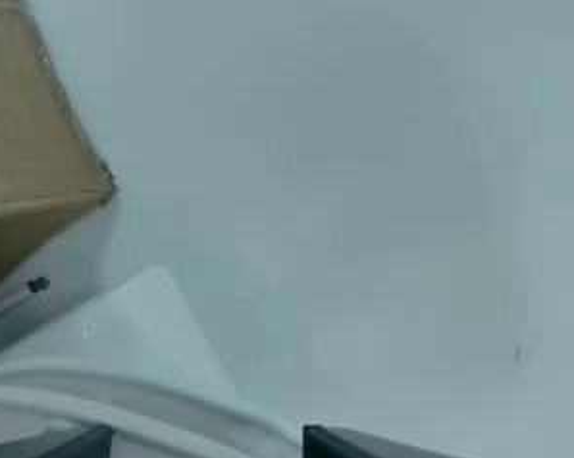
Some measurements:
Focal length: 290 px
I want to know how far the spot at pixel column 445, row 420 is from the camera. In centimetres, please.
35.5 cm
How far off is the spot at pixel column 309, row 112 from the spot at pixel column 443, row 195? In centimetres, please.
16.1 cm
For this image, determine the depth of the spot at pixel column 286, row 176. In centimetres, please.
30.4 cm
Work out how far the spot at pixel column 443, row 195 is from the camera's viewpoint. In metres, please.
0.310 m
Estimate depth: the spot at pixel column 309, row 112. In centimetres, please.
29.5 cm
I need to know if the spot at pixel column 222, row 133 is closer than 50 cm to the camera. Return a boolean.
True
